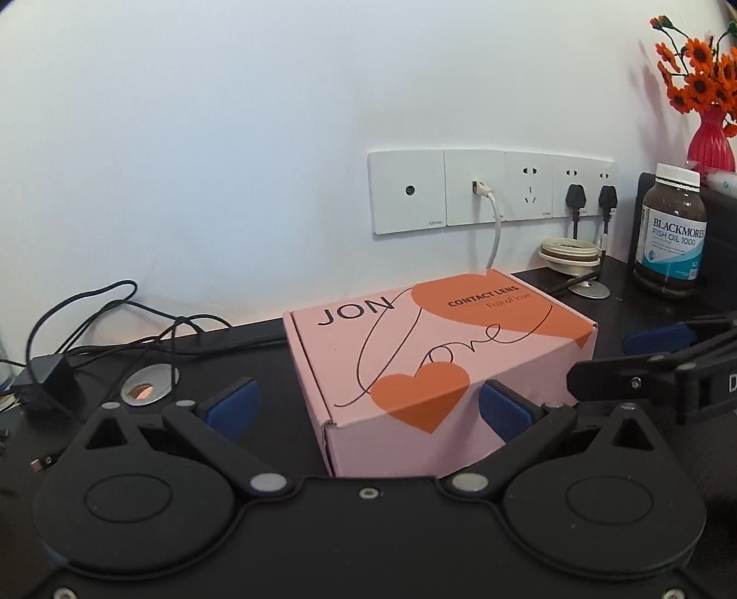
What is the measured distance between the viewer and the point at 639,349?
0.178 m

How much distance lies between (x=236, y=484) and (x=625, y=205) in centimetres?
64.6

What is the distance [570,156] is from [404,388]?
1.439 ft

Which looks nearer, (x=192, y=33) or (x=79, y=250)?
(x=192, y=33)

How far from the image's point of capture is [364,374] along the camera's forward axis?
0.161 metres

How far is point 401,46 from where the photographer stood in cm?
29.9

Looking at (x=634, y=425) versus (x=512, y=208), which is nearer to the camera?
(x=634, y=425)

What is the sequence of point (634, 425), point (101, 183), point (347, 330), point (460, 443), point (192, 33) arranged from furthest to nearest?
point (101, 183), point (192, 33), point (347, 330), point (460, 443), point (634, 425)

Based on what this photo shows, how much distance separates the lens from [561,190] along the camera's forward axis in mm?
409

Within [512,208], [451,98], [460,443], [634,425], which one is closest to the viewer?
[634,425]

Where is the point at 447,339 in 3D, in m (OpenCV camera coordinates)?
(0.042, 0.021, 0.184)

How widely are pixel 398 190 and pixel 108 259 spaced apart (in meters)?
0.330

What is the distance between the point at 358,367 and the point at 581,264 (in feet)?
1.146

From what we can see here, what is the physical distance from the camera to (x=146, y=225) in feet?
0.975

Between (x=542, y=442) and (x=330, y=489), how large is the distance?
0.166 feet

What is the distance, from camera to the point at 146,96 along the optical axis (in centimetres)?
24.9

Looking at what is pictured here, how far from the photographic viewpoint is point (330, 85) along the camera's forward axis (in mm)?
300

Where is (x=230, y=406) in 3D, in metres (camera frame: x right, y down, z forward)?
(-0.048, 0.036, 0.108)

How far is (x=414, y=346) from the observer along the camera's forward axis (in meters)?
0.180

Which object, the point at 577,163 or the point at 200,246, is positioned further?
the point at 577,163

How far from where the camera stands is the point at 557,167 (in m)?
0.397

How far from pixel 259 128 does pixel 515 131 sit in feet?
0.996

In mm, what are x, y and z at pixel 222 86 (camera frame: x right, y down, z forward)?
(-146, -212, 271)
